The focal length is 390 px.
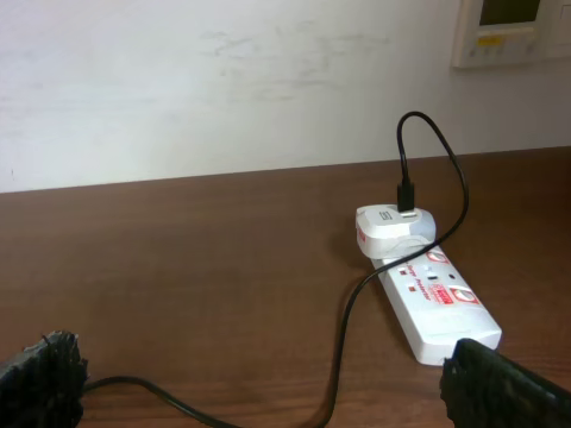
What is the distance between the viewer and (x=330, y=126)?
60.3cm

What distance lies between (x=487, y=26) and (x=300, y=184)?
338mm

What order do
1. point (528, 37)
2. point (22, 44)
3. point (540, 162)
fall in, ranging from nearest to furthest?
point (22, 44) < point (528, 37) < point (540, 162)

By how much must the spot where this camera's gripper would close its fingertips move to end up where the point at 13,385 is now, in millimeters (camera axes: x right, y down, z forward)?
(-46, -3, -26)

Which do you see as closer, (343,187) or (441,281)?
(441,281)

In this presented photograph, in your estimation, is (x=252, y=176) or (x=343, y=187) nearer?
(x=343, y=187)

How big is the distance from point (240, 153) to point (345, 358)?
38.8 centimetres

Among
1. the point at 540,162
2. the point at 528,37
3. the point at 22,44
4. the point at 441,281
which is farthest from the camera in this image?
the point at 540,162

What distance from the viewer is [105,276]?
0.40 meters

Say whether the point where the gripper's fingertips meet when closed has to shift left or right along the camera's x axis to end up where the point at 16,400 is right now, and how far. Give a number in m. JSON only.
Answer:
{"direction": "left", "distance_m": 0.045}

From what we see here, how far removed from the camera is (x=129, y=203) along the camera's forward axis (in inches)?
21.40

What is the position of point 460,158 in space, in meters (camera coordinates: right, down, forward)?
(0.284, -0.090, 0.639)

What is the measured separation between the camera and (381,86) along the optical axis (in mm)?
581

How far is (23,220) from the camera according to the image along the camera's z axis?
0.51 m

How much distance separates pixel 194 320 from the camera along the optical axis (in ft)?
1.12

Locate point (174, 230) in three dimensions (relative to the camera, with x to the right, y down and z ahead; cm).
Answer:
(-13.9, 2.0, 47.7)

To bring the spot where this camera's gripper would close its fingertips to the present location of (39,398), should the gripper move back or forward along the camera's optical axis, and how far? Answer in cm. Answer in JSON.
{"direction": "back", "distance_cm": 1.8}

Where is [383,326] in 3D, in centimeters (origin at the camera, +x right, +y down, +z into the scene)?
(8.2, 9.5, 32.9)

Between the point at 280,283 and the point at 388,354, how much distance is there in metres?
0.12

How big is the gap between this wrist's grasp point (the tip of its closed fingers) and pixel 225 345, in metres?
0.24

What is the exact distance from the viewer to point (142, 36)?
51.0 cm

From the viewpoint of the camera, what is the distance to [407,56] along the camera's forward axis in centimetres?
56.5

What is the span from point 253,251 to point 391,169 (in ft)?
0.96

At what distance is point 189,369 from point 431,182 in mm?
428

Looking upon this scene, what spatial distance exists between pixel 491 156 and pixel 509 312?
0.38m

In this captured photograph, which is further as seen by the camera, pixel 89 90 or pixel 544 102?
pixel 544 102

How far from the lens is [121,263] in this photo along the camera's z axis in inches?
16.51
